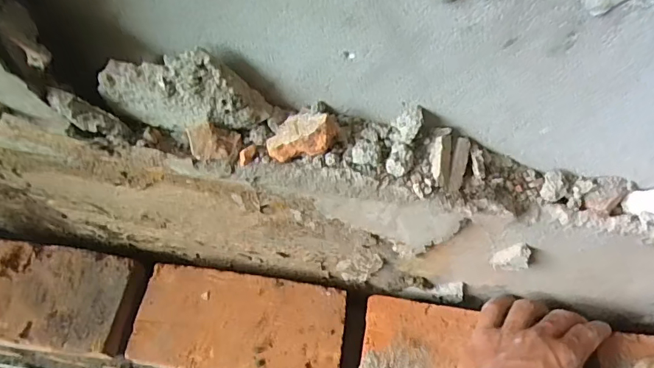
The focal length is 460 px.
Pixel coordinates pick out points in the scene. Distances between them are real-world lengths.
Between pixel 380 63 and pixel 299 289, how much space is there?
249 millimetres

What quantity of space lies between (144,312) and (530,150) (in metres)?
0.35

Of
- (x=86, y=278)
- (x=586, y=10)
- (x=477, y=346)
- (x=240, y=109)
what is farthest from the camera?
(x=86, y=278)

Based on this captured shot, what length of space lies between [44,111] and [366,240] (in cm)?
24.7

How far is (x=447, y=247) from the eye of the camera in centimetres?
38.2

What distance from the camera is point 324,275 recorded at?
462mm

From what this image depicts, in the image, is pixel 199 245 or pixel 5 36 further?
pixel 199 245

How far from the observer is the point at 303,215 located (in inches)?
14.15

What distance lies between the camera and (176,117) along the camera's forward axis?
0.29m

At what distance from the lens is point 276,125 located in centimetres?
30.2

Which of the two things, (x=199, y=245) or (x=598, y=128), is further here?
(x=199, y=245)

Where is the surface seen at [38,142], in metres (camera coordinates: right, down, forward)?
(-0.187, -0.027, 0.298)

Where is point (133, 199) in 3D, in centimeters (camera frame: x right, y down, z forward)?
(-16.4, 1.3, 38.8)

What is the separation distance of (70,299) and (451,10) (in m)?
0.41

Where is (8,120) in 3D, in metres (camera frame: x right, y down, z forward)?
(-0.199, -0.040, 0.286)

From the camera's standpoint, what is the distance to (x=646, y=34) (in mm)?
224

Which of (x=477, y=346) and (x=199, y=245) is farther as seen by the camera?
(x=199, y=245)

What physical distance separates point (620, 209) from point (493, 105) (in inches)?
5.60

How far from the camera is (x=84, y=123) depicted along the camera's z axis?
280 mm

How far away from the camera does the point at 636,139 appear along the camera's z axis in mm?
290

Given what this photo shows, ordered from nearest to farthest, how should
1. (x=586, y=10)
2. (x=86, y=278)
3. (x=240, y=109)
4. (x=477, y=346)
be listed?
1. (x=586, y=10)
2. (x=240, y=109)
3. (x=477, y=346)
4. (x=86, y=278)

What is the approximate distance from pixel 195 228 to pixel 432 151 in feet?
0.77

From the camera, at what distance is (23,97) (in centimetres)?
26.4
